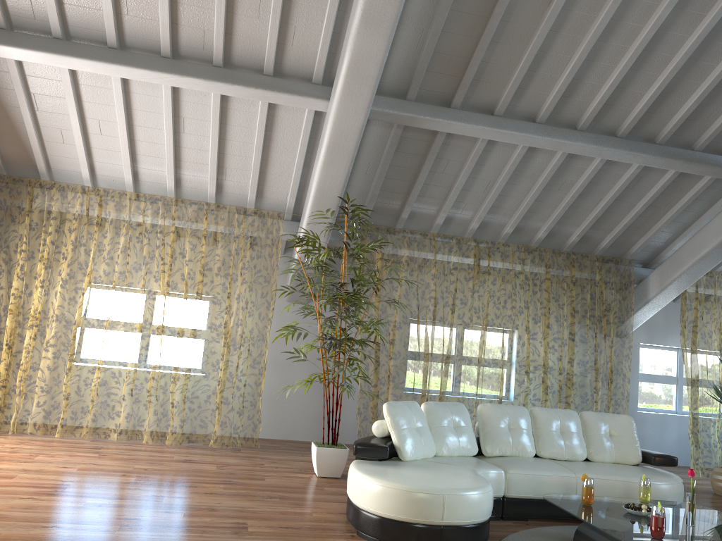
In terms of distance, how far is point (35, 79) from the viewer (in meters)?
5.53

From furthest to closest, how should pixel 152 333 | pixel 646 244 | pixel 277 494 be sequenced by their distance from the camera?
1. pixel 152 333
2. pixel 646 244
3. pixel 277 494

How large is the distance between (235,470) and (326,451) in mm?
817

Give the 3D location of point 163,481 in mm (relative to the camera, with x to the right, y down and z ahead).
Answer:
(-1513, 1622, 4801)

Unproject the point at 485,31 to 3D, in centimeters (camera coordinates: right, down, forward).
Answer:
(101, -194, 507)

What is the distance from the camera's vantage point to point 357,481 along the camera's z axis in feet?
12.9

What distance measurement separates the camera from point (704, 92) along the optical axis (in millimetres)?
5616

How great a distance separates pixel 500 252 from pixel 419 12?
8.09 m

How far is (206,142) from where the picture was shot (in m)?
6.19

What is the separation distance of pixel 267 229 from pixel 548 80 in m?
8.76

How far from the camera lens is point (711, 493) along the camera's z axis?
6.58 meters

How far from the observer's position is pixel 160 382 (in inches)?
525

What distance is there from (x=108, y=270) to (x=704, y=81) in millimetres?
12476

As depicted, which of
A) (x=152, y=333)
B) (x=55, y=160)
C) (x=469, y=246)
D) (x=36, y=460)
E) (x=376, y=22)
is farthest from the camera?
(x=152, y=333)

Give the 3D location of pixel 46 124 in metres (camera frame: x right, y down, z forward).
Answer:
(-3.00, -1.40, 5.98)

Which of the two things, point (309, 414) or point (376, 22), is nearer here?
point (376, 22)

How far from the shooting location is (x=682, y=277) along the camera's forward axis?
724cm

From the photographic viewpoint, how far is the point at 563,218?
7.24 meters

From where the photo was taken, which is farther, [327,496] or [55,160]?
[55,160]

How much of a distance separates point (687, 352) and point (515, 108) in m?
9.71

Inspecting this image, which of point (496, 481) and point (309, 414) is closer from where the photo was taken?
point (496, 481)

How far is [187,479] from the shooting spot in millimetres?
4949

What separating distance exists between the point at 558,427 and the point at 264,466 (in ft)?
8.66
